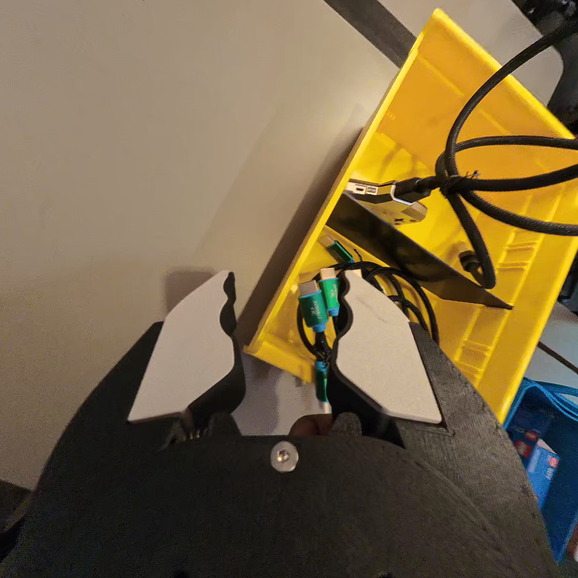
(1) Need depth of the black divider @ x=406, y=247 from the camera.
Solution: That's 0.22 meters.
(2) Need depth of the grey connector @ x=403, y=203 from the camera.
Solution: That's 0.22 meters.
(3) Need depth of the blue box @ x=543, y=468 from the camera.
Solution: That's 0.54 meters.
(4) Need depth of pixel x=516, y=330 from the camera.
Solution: That's 0.22 meters.
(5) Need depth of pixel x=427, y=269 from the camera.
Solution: That's 0.24 meters.
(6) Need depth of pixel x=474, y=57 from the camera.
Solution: That's 0.19 meters.
